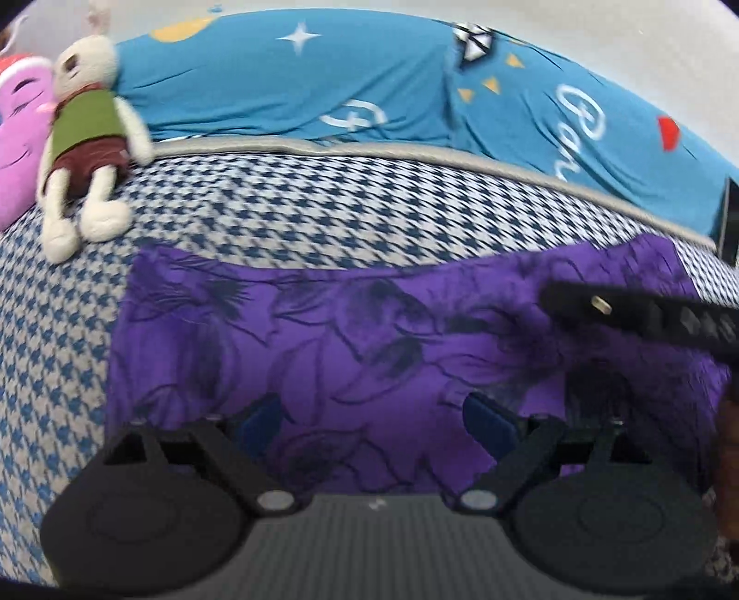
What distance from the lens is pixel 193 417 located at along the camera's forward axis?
15.8 cm

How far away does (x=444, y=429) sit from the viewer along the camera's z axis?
0.18m

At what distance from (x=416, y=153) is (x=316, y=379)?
0.29 meters

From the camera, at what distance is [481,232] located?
29.3 cm

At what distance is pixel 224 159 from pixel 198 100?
0.364 ft

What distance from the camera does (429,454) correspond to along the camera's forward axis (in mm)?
170

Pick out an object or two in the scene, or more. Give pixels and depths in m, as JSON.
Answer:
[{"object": "houndstooth bed cover", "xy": [259, 213], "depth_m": 0.281}]

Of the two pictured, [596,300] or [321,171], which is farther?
[321,171]

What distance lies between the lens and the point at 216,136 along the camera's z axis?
1.150 ft

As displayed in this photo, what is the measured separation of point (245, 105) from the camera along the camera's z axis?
0.34 metres

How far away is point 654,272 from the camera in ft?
0.74

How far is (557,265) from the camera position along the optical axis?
210 millimetres

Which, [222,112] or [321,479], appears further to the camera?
[222,112]

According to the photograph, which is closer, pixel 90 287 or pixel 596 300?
pixel 596 300

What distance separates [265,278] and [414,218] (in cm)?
14.4

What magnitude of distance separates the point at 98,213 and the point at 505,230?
15.15 inches

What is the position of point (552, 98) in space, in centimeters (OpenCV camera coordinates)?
(21.3, -27.3, 32.2)

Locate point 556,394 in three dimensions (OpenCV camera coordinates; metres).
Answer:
(0.112, 0.047, 0.194)
